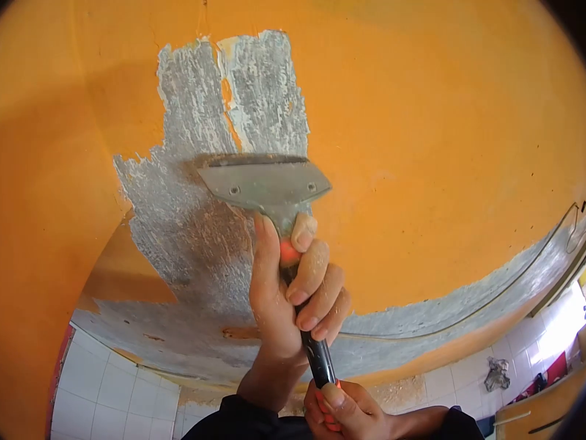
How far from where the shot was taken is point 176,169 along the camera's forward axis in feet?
0.611

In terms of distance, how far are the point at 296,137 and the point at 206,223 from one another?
0.131m

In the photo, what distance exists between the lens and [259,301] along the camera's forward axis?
0.152 meters

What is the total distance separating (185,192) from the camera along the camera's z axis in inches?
8.03

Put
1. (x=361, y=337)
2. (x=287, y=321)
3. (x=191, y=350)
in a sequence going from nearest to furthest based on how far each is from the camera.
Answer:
(x=287, y=321)
(x=361, y=337)
(x=191, y=350)

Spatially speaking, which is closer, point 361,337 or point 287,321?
point 287,321

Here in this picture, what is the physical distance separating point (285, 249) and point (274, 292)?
0.033m

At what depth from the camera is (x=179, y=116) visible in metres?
0.154

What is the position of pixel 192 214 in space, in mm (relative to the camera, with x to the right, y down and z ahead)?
(-107, -6, 223)

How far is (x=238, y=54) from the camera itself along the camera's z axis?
12.7 cm

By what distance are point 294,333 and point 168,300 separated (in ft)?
1.036

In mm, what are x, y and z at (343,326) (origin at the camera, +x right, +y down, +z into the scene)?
(115, 235, 452)

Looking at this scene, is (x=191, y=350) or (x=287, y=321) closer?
(x=287, y=321)

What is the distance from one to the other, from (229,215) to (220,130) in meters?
0.092

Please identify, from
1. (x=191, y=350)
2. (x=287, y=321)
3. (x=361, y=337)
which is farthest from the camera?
(x=191, y=350)

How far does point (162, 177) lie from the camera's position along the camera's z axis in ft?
0.625

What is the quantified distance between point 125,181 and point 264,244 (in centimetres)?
16.8

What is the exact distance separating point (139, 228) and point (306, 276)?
0.216m

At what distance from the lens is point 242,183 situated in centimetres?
16.6

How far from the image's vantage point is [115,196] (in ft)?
0.591

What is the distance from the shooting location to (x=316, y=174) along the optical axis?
0.188m

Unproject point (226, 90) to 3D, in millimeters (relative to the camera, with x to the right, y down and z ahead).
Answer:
(-49, -99, 146)
